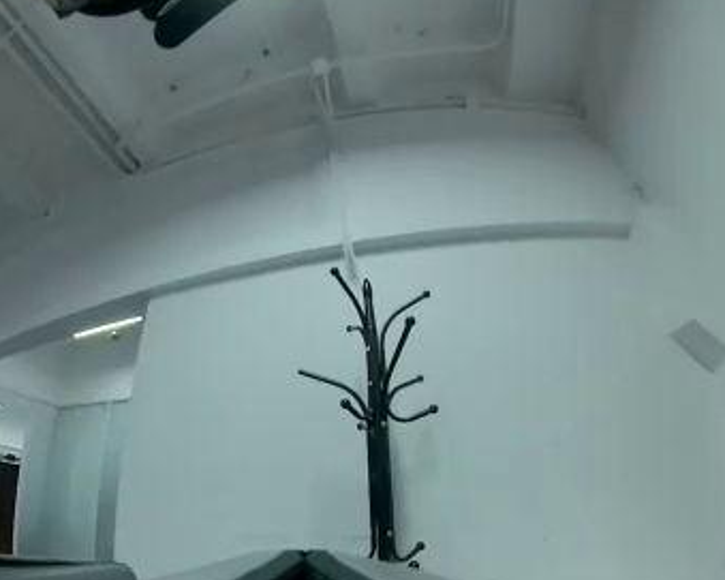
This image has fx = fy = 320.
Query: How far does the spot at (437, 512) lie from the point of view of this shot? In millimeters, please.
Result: 857mm.
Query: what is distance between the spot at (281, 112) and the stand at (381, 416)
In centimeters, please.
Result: 223.5cm.
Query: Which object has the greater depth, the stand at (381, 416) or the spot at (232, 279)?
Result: The spot at (232, 279).
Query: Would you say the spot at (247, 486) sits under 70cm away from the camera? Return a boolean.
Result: False
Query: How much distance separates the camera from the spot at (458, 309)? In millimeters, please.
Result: 1287mm.
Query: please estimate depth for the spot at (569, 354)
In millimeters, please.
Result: 1134mm.
